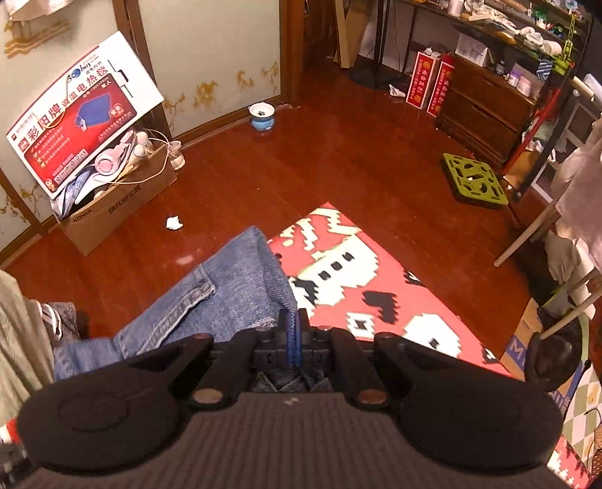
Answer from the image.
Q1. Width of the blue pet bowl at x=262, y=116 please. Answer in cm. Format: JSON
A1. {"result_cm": 12.2}

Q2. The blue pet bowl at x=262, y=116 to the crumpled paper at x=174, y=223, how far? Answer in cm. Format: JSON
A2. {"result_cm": 69.8}

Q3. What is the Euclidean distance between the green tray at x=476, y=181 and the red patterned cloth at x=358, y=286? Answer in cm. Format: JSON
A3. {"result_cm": 116.6}

